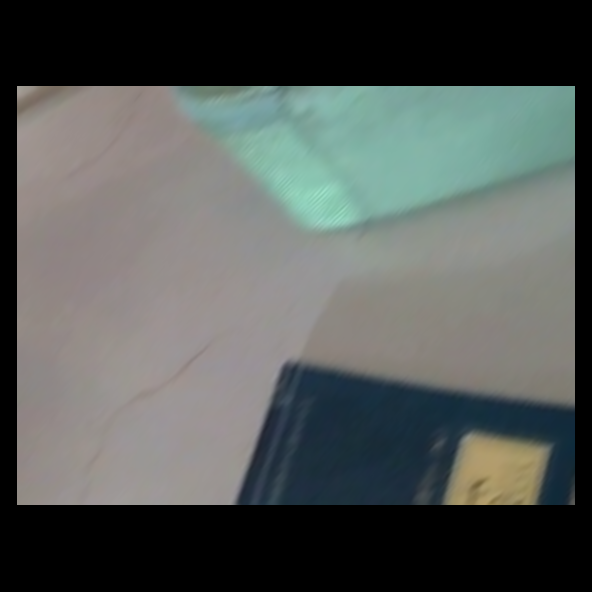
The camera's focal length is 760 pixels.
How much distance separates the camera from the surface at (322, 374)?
30.1 cm

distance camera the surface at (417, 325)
30.1 cm

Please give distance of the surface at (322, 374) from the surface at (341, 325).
2.7 cm

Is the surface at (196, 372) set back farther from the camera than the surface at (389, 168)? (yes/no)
yes

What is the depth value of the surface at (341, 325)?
31.8 cm

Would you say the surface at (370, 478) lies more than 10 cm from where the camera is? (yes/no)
yes

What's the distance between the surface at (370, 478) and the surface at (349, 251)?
10.4 cm

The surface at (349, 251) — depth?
33.2 cm

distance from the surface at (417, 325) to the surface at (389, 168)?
6.1 cm

